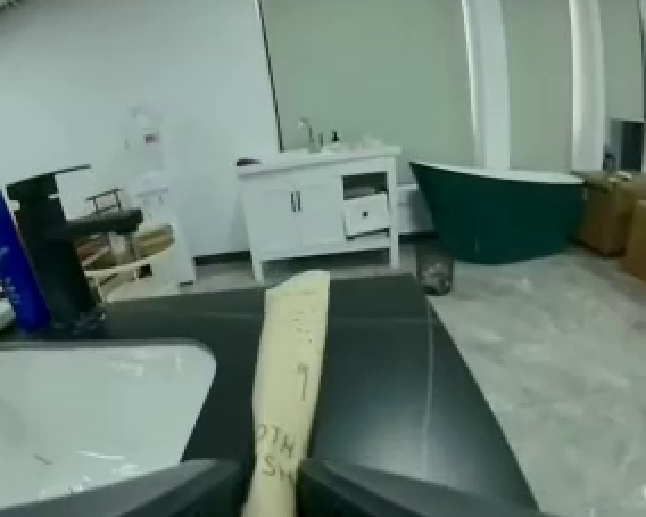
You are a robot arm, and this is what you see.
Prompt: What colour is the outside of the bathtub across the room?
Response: Dark green

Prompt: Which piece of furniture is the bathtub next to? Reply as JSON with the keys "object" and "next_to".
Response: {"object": "bathtub", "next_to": "white vanity cabinet"}

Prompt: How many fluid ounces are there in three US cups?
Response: Three US cups hold 24 US fluid ounces.

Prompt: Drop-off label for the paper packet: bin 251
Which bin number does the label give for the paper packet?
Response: The label says the paper packet goes in bin 251.

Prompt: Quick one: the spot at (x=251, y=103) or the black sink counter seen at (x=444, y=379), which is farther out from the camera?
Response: The spot at (x=251, y=103).

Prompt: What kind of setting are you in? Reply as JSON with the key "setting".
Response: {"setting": "a room with bathroom fixtures"}

